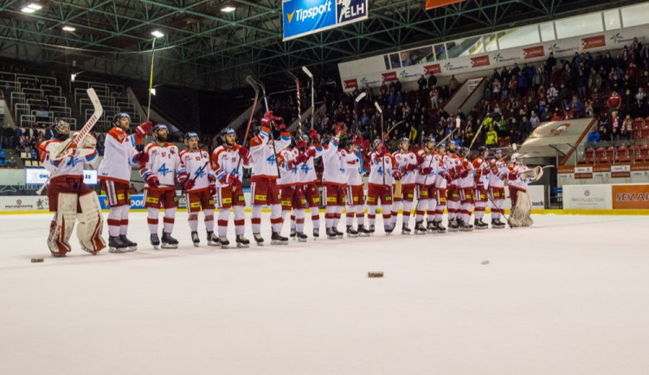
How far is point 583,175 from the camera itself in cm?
1762

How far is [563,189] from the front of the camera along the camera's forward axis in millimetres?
17984

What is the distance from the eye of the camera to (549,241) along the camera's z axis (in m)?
9.16

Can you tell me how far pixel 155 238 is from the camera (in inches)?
334

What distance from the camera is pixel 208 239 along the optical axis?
29.7 ft

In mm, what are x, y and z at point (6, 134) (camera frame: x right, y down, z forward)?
(-11952, -2000, 24078)

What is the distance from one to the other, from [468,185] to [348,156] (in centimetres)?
268

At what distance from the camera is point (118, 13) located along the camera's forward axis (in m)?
24.7

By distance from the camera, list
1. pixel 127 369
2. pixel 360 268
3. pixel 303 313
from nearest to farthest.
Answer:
pixel 127 369
pixel 303 313
pixel 360 268

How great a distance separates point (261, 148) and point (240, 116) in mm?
24720

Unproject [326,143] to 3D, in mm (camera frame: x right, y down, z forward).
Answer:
(35, -725, 10430)

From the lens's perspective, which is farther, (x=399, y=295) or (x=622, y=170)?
(x=622, y=170)

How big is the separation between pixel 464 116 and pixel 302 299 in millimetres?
22147

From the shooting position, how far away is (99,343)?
3.06 m

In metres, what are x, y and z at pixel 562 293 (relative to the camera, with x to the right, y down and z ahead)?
(1.65, 0.73, 4.44)

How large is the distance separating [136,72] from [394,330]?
27020 millimetres

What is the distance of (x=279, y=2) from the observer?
74.5 feet

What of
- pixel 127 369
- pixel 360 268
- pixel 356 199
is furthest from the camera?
pixel 356 199

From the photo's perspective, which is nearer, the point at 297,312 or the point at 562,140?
the point at 297,312

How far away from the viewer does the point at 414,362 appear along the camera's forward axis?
2.71m

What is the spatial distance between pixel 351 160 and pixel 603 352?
8024mm

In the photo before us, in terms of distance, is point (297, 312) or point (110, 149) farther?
point (110, 149)

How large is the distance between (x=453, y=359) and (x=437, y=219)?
9037 mm
